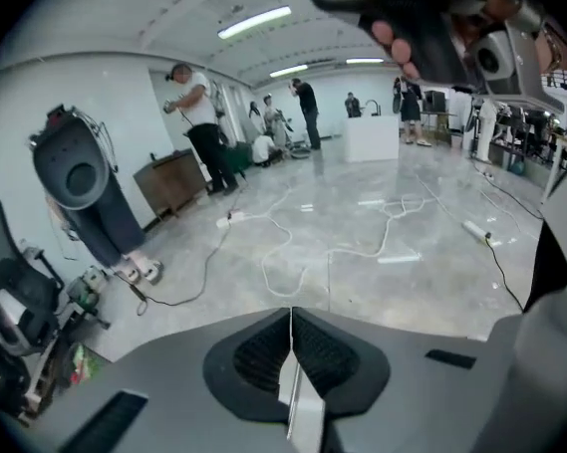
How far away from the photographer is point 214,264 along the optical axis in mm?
780

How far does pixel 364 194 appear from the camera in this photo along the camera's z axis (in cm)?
103.4

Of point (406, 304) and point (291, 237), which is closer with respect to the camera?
point (406, 304)

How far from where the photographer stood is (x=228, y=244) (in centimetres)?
90.8

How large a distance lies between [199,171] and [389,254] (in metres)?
2.592

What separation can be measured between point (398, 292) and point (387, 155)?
81.35 inches

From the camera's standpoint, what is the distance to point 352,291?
45.8cm

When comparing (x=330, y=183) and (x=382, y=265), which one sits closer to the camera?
(x=382, y=265)

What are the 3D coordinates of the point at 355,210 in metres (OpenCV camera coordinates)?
(0.444, -0.104, 0.877)

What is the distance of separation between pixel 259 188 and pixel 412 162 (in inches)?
76.83

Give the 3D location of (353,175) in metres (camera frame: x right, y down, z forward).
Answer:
(0.707, -0.530, 1.419)

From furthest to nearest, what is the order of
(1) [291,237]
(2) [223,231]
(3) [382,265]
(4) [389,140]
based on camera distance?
(4) [389,140], (2) [223,231], (1) [291,237], (3) [382,265]

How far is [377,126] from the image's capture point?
1.547 meters

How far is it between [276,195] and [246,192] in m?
0.520

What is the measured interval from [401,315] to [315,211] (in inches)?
29.87

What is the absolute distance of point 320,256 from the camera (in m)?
0.637

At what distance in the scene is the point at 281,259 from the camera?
2.243 ft

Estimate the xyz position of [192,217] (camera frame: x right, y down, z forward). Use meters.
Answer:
(-1.024, -0.111, 1.574)

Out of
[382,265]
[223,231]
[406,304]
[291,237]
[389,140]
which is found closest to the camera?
[406,304]

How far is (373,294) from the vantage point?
42.3 centimetres

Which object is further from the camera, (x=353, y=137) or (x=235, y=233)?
(x=353, y=137)

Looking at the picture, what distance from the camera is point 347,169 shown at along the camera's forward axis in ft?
5.326

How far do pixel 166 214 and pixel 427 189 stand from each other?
307.3cm
